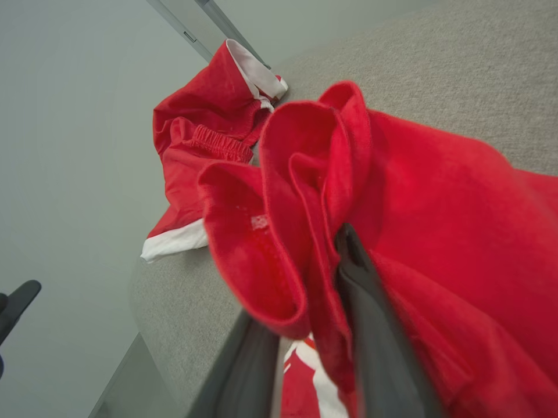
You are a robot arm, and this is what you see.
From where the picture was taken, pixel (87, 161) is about 0.67 m away.
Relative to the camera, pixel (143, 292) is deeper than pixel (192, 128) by 0.06 m.
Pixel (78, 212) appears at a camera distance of 0.67 m.
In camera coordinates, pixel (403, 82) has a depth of 0.22 m.
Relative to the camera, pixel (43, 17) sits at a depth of 0.58 m.
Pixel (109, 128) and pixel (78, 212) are 0.20 m apart.
